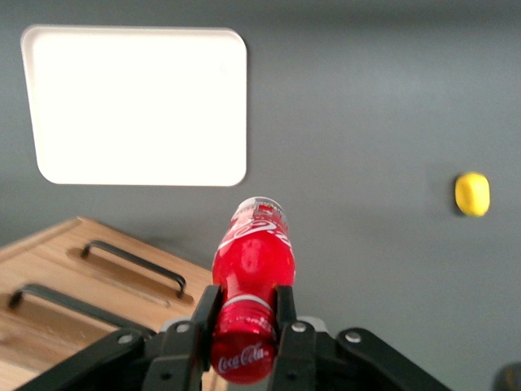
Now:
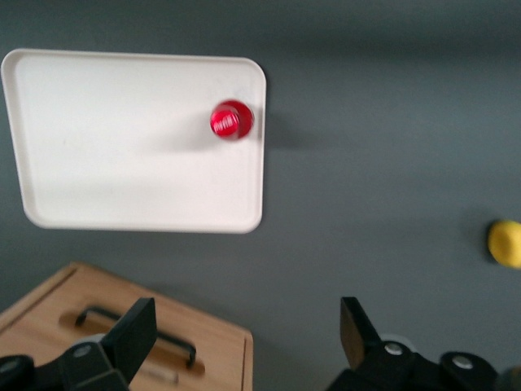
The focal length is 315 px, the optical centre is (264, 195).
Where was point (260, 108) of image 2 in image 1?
[242, 74]
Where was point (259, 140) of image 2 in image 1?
[242, 103]
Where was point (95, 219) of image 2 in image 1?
[100, 176]
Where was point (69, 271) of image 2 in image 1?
[76, 222]
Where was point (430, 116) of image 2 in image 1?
[393, 78]
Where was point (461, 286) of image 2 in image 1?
[433, 238]
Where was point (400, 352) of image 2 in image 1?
on the gripper
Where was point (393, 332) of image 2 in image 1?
[372, 284]
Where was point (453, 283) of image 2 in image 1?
[424, 235]
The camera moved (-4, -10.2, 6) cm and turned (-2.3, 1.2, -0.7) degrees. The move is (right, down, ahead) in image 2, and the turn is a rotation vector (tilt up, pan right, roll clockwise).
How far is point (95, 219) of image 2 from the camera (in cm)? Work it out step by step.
In image 1: (100, 176)
Lens distortion: small
Without the rotation = (100, 176) rotated by (2.3, -1.2, 0.7) degrees = (91, 161)
Disparity in y = 161 - 219 = -58 px
Pixels from centre = 161 - 195 = -34 px
Depth = (focal length × move down - pixels from centre × move ahead) / disparity = (315 × (-10.2) - (-34) × 6) / (-58) = (-3213 - (-204)) / (-58) = -3009 / (-58) = 51.9 cm
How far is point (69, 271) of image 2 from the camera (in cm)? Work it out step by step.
In image 1: (76, 222)
Lens distortion: small
Without the rotation = (76, 222) rotated by (2.3, -1.2, 0.7) degrees = (67, 207)
Disparity in y = 207 - 271 = -64 px
Pixels from centre = 207 - 195 = 12 px
Depth = (focal length × move down - pixels from centre × move ahead) / disparity = (315 × (-10.2) - 12 × 6) / (-64) = (-3213 - 72) / (-64) = -3285 / (-64) = 51.3 cm
